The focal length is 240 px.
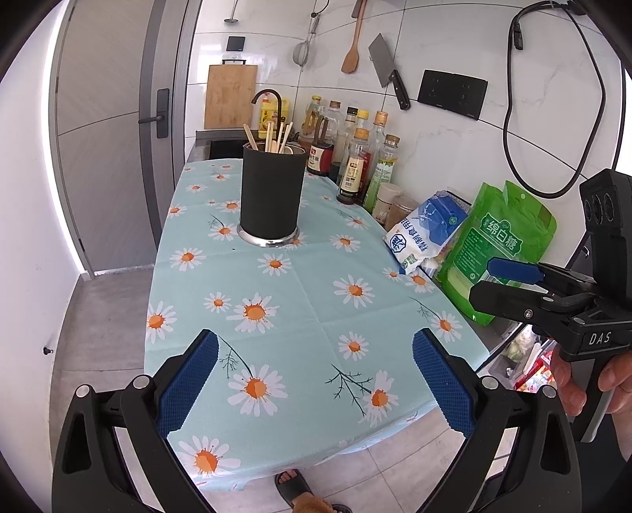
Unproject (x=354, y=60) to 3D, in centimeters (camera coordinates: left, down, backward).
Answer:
(-12.5, -67.9, -59.4)

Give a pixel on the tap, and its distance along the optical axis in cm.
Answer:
(279, 109), 101.1 cm

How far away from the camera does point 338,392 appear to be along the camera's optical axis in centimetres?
23.9

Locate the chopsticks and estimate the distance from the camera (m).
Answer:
(269,139), 0.395 m

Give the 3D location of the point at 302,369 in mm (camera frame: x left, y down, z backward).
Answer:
(16, 118, -255)

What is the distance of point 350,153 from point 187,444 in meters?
0.633

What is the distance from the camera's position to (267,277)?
0.362 meters

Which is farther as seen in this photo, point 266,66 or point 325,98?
point 266,66

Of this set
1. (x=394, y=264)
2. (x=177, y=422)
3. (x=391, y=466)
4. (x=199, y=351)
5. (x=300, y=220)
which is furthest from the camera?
(x=391, y=466)

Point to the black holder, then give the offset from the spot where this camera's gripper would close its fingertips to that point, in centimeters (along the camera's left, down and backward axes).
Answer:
[273, 193], offset (6.9, -14.5, -23.9)

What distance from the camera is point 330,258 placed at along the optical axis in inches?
16.78

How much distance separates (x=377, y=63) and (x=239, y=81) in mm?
797

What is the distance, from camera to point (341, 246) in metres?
0.462

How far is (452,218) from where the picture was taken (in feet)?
1.244

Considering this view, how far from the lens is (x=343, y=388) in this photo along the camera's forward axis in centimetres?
24.4

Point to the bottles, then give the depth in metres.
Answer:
(356, 166), 0.562 metres

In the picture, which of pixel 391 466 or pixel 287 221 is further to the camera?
pixel 391 466

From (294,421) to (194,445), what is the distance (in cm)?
10.4

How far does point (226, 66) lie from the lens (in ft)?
2.813

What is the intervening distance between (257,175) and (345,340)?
272 mm

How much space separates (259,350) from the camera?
26.4 cm
